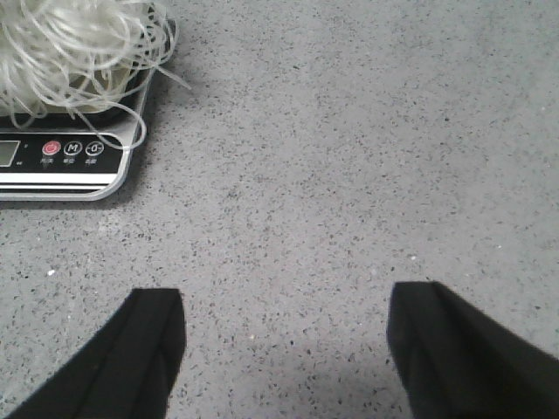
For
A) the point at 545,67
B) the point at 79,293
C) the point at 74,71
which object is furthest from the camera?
the point at 545,67

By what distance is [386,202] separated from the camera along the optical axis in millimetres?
286

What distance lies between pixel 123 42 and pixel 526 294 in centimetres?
30.5

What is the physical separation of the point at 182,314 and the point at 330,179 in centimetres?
20.4

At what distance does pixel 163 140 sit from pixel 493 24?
0.989 feet

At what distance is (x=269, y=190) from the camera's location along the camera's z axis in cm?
29.4

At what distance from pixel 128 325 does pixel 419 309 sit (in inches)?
2.47

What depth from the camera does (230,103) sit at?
1.112ft

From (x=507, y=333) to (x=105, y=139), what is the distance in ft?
0.893

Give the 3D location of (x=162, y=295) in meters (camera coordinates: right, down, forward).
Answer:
(-0.027, 0.023, 0.102)

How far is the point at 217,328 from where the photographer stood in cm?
24.4

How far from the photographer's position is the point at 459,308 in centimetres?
9.0

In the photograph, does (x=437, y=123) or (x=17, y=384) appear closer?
(x=17, y=384)

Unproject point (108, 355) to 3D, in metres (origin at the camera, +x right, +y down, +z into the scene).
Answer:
(-0.031, 0.029, 0.081)

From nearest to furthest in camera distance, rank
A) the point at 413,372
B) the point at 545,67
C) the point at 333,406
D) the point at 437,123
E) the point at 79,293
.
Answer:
the point at 413,372 < the point at 333,406 < the point at 79,293 < the point at 437,123 < the point at 545,67

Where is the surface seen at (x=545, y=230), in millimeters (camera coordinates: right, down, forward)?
(168, 19, 272)

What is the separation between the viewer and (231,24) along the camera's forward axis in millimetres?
392

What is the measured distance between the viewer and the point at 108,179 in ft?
0.904

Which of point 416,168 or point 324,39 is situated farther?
point 324,39

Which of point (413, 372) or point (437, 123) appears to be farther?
point (437, 123)

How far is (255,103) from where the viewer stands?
0.339m

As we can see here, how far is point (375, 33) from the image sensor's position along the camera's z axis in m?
0.380

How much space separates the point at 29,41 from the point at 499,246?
0.315m
